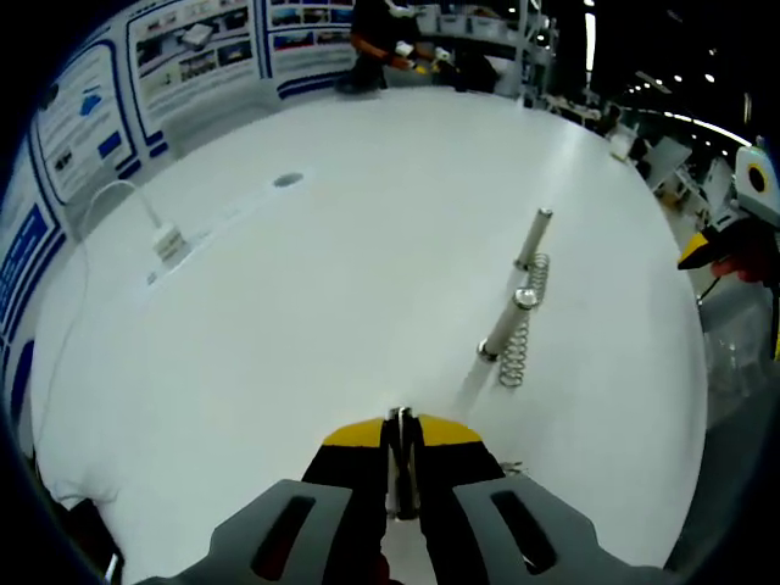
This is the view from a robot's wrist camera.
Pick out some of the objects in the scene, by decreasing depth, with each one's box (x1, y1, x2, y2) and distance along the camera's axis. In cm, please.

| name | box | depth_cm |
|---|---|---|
| metal spring | [498, 254, 550, 388] | 14.8 |
| metal spring | [500, 462, 525, 477] | 10.8 |

